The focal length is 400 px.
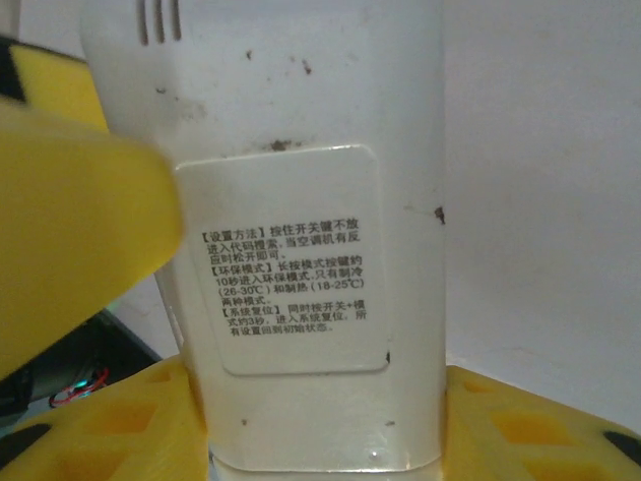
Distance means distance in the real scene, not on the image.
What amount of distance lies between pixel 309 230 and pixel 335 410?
3.5 cm

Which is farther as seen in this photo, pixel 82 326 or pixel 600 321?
pixel 82 326

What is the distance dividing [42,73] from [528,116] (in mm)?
177

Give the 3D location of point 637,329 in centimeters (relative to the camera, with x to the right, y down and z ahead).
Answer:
(12.2, 3.4, 15.3)

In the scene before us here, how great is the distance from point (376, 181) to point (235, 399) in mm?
49

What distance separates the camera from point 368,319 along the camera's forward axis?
68 mm

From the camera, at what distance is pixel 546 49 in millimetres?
164

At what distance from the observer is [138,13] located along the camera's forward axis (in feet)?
0.181

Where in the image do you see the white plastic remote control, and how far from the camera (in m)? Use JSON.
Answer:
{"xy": [303, 130], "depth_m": 0.058}

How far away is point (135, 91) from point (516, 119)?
16.2cm

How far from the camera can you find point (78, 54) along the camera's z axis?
0.379 meters

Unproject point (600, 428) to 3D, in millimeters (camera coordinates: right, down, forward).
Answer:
(45, 30, 64)

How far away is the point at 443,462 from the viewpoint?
0.218ft

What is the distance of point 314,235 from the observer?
64mm

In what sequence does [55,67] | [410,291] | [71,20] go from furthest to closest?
1. [71,20]
2. [55,67]
3. [410,291]

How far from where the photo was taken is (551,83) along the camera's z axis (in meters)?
0.164

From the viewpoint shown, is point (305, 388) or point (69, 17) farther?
point (69, 17)

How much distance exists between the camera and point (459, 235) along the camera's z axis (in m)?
0.188
